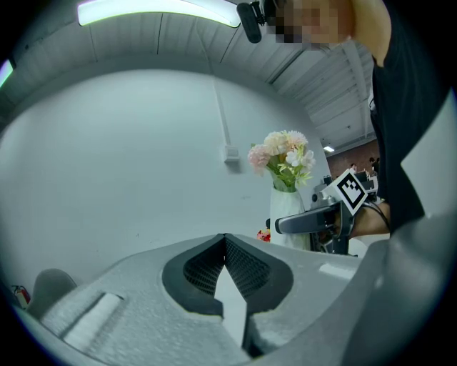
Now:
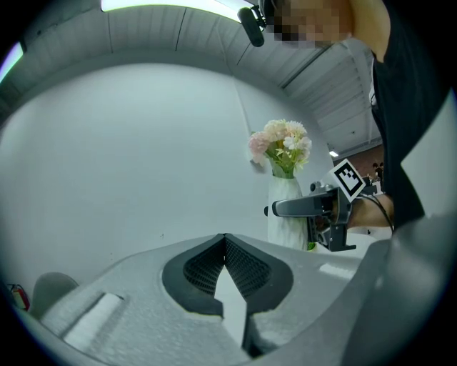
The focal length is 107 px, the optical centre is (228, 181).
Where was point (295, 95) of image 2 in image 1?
[286, 90]
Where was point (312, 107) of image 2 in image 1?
[306, 102]
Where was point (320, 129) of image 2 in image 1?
[314, 125]
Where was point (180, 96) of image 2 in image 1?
[157, 103]
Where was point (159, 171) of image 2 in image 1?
[136, 174]
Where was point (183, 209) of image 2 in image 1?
[155, 207]
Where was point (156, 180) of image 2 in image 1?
[133, 183]
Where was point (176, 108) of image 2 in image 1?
[152, 115]
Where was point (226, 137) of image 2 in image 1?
[198, 139]
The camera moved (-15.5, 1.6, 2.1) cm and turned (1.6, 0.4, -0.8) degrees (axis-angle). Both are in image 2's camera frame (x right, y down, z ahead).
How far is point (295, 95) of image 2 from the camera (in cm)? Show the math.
Same point in image 1: (286, 90)
Lens distortion: too large to triangulate
Depth ≈ 117.9 cm
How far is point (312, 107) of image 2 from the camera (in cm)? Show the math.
Same point in image 1: (306, 102)
Lens distortion: too large to triangulate
Depth ≈ 159.3 cm
